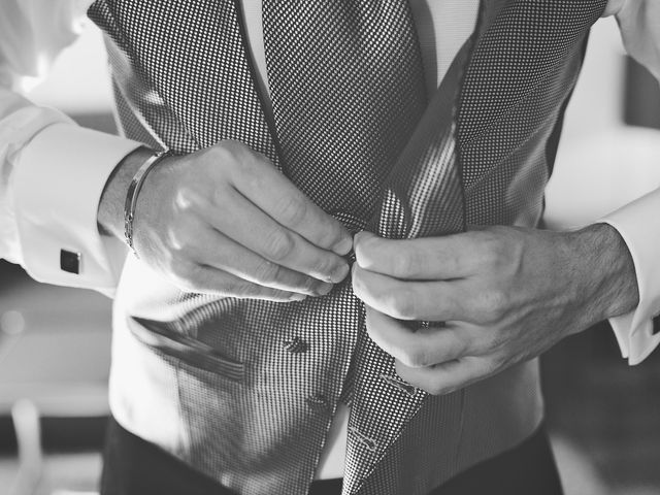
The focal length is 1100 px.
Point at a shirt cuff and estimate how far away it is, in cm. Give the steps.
Pixel: (68, 206)
Edges: (64, 124), (70, 285)
Apparent size = √((70 - 64)² + (285 - 124)²) = 161 px
Physical size ≈ 11.1 cm
Distance from the camera = focal length · physical size / apparent size = 1100 · 11.1 / 161 = 75.8 cm
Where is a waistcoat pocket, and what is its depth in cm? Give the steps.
Pixel: (186, 349)
Edges: (130, 325), (243, 375)
Apparent size = √((243 - 130)² + (375 - 325)²) = 124 px
Physical size ≈ 8.5 cm
Distance from the camera = focal length · physical size / apparent size = 1100 · 8.5 / 124 = 75.4 cm
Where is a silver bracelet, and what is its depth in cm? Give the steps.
Pixel: (135, 193)
Edges: (126, 242), (157, 153)
Apparent size = √((157 - 126)² + (242 - 153)²) = 94 px
Physical size ≈ 6.1 cm
Distance from the camera = focal length · physical size / apparent size = 1100 · 6.1 / 94 = 71.4 cm
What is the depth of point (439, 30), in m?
0.682
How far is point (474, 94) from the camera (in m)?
0.642
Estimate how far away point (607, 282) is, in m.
0.711
